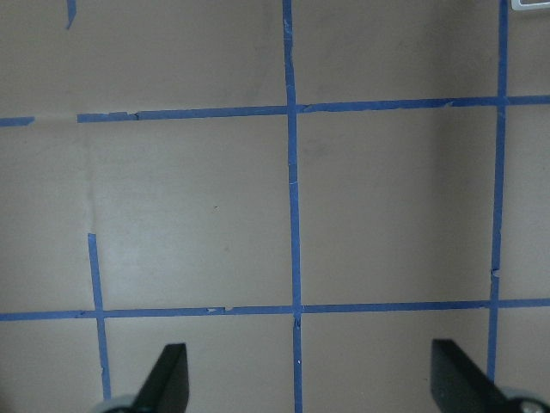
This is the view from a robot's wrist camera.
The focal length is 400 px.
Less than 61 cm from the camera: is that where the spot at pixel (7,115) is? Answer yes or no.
Yes
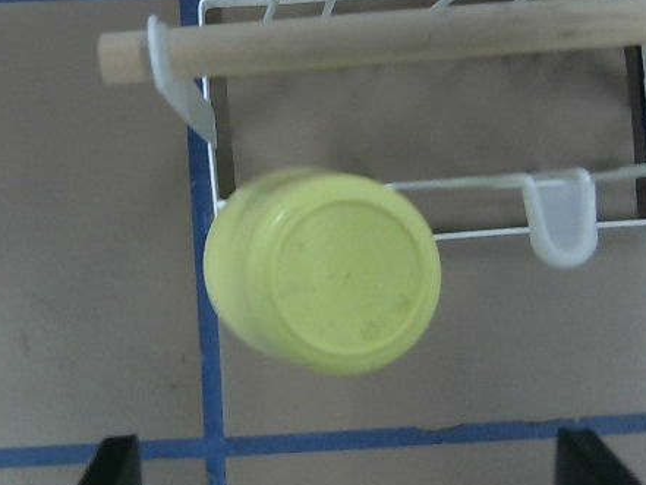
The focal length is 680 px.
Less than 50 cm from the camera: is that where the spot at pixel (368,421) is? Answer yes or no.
Yes
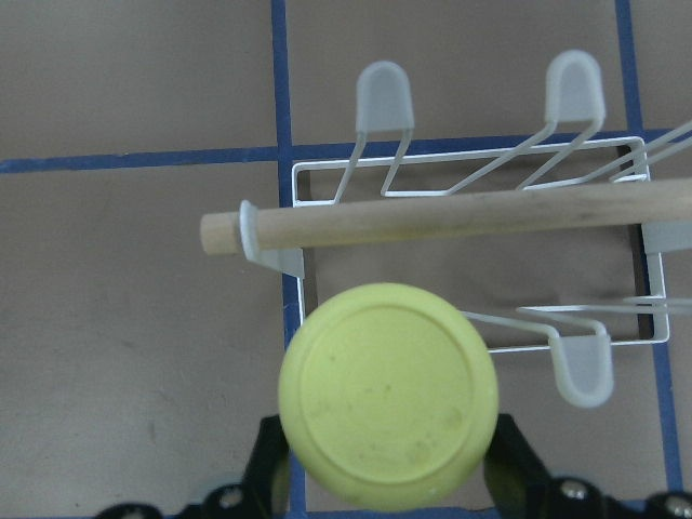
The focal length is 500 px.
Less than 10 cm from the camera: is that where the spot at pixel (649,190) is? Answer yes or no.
No
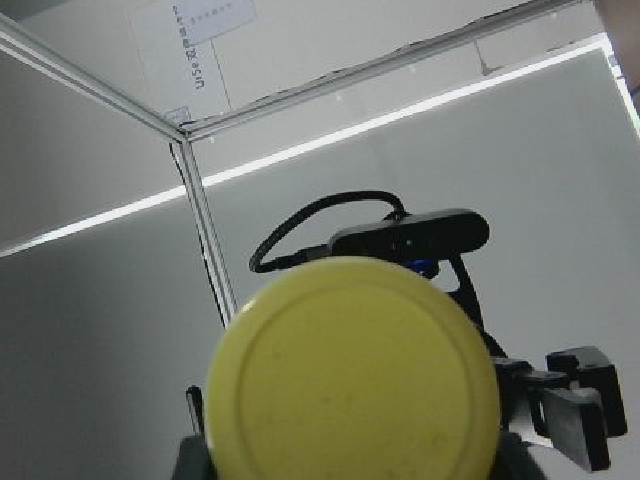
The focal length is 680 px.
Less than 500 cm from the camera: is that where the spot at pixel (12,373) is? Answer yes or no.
Yes
